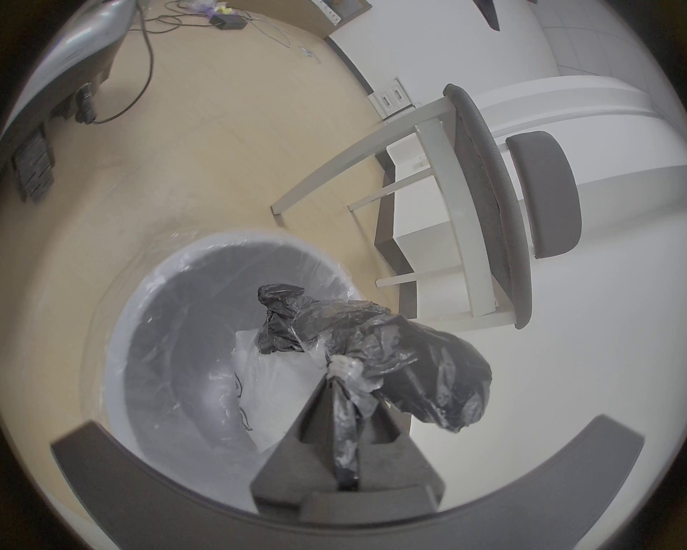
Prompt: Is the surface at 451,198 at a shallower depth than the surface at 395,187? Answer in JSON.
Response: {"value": true}

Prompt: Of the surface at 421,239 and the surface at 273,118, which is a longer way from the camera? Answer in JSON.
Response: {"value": "surface at 421,239"}

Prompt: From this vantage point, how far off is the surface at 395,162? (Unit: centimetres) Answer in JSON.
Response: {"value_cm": 119.1}

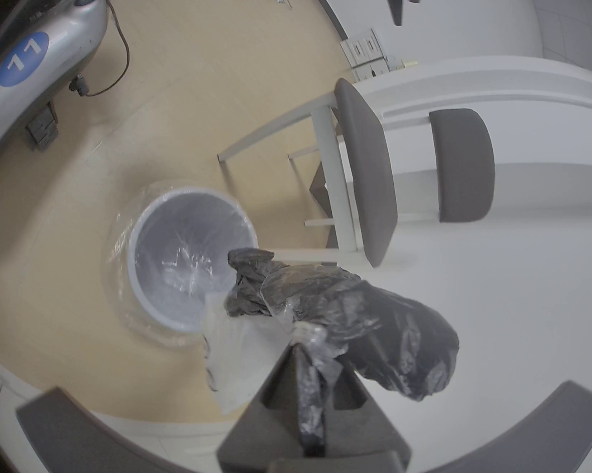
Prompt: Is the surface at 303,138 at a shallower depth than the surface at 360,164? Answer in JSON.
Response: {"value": false}

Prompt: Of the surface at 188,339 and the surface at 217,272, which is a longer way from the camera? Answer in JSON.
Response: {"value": "surface at 188,339"}

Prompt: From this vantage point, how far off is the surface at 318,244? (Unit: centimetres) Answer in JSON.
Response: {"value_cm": 100.5}

